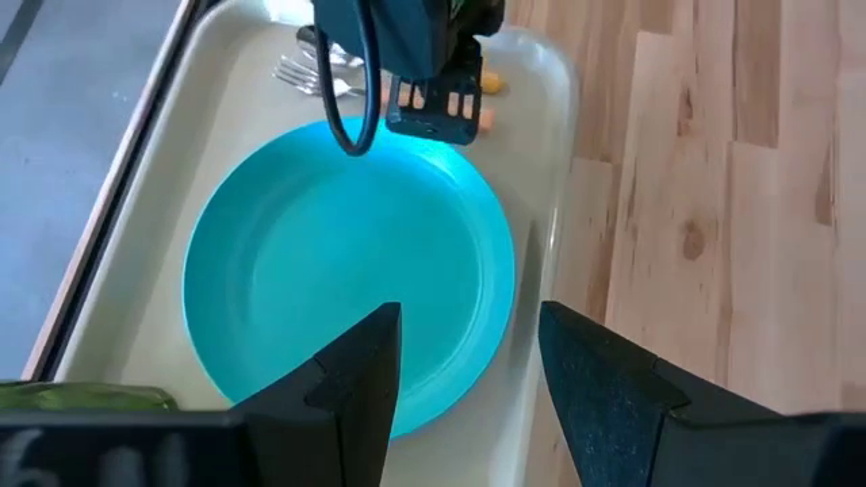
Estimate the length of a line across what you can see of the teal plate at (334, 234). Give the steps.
True span ≈ 24.7 cm
Opposite edges: (192, 239), (510, 307)
Apparent span = √((510 - 192)² + (307 - 239)²) = 325 px
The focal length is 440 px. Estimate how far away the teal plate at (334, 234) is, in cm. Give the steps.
Distance from the camera = focal length · true span / apparent span = 440 · 24.7 / 325 = 33.4 cm
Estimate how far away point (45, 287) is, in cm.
116.0
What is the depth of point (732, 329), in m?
0.348
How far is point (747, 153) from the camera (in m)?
0.387
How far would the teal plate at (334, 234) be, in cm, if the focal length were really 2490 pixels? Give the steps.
Distance from the camera = focal length · true span / apparent span = 2490 · 24.7 / 325 = 189.2 cm
